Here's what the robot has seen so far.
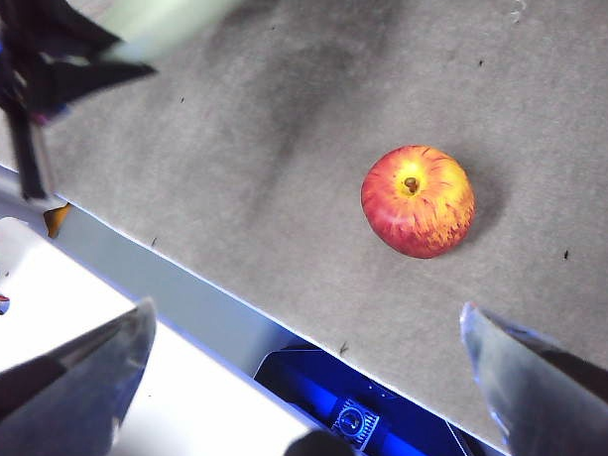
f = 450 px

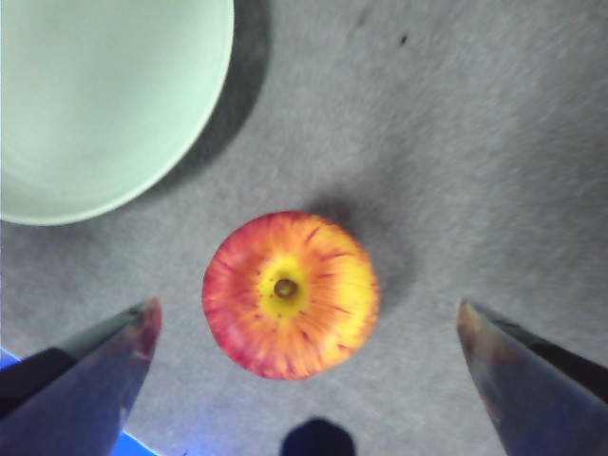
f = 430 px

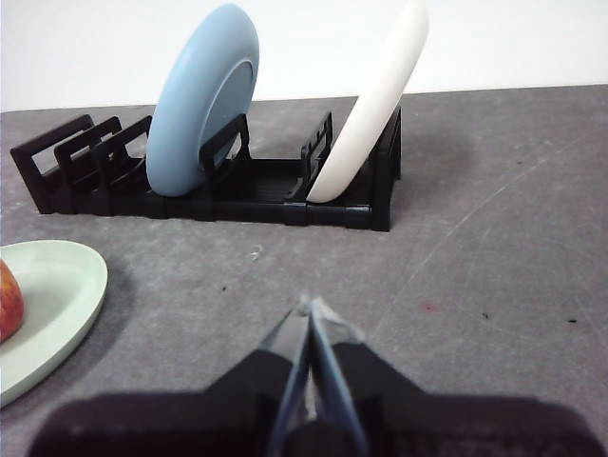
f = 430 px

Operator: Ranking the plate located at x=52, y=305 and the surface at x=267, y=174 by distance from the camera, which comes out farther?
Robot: The surface at x=267, y=174.
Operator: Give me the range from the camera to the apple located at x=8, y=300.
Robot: ~30.1 cm.
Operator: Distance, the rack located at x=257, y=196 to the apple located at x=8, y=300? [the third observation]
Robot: ~24.0 cm.
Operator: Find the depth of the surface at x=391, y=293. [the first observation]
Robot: ~32.7 cm.
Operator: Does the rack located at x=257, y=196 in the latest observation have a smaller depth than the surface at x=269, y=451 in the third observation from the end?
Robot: No.
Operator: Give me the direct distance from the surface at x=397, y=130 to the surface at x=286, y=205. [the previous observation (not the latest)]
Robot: ~6.9 cm.
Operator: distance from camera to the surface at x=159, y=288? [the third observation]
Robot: ~35.5 cm.
